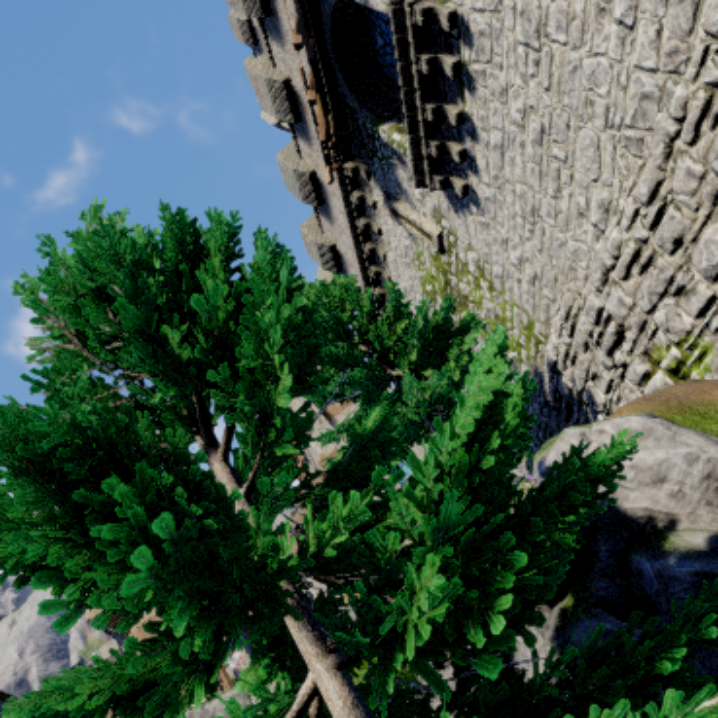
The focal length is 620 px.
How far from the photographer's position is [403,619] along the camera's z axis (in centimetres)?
262

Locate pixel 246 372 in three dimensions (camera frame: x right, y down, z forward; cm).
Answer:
(-66, 8, 376)

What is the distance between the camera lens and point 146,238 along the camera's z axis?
539cm

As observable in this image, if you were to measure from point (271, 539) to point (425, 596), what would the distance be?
3.01 feet

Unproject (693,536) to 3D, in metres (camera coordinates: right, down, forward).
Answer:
(3.12, 1.65, 5.59)

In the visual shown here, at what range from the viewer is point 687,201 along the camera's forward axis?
8397 millimetres

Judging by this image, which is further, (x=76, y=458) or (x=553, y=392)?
(x=553, y=392)

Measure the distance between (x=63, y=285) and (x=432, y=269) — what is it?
13.7 m

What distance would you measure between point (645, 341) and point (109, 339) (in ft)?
29.0

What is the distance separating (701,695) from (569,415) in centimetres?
1314

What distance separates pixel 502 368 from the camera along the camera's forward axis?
2.73 meters

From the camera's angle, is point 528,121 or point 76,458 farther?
point 528,121

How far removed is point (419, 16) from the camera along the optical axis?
11251mm

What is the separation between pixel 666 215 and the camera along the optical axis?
878 centimetres

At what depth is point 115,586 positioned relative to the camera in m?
2.49

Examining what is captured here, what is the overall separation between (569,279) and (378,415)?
8869 mm

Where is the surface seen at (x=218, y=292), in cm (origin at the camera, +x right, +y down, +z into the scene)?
(-85, -41, 389)

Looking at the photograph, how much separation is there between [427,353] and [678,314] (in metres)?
5.32

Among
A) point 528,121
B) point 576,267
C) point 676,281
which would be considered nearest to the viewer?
point 676,281

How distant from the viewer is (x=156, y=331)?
4.12 m

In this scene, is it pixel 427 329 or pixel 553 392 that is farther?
pixel 553 392

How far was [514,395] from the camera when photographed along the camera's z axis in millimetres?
3235

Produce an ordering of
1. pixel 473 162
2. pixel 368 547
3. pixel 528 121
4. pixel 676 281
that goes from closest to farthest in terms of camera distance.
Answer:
pixel 368 547, pixel 676 281, pixel 528 121, pixel 473 162
